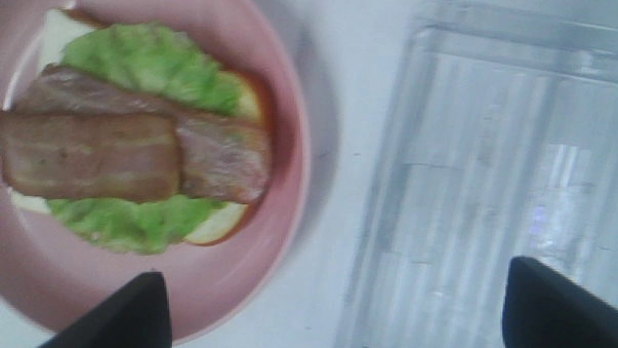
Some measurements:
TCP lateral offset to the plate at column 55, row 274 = Left by 15.2 centimeters.
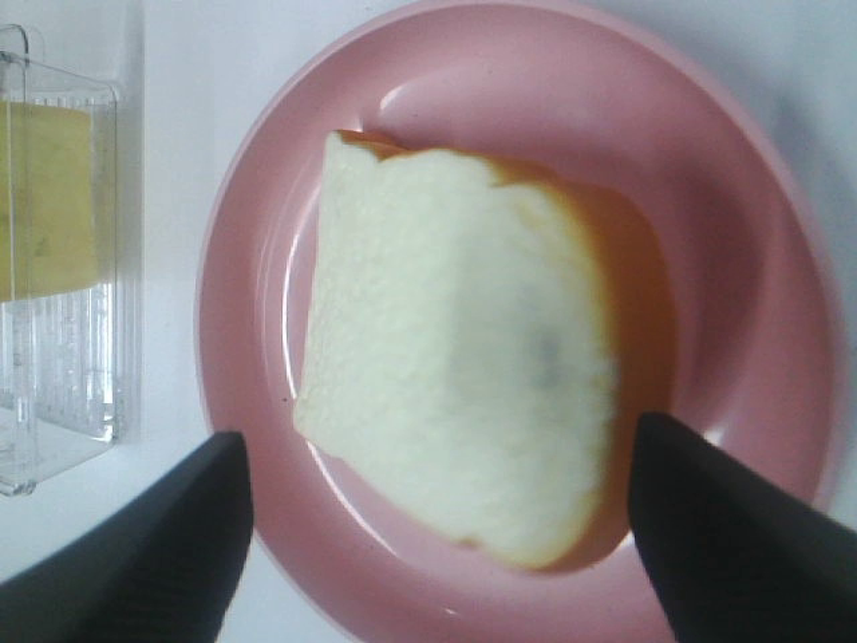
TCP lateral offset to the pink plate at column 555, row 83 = Right by 3.8 centimeters.
